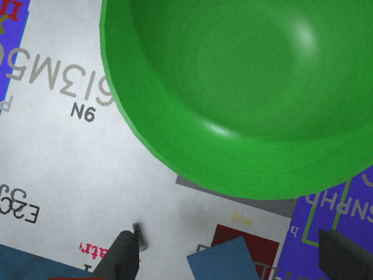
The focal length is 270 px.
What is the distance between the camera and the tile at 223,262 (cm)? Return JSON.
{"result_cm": 22.8}

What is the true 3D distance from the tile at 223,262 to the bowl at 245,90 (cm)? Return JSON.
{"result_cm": 14.4}

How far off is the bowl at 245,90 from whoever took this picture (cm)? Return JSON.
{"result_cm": 22.5}

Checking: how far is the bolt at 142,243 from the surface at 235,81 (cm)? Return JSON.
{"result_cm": 15.4}

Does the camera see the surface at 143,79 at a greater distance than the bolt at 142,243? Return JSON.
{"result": false}

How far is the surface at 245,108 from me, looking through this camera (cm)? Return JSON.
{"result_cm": 22.5}

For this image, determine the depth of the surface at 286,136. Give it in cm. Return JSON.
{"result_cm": 21.1}

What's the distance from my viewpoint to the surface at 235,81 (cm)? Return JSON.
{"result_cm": 22.5}

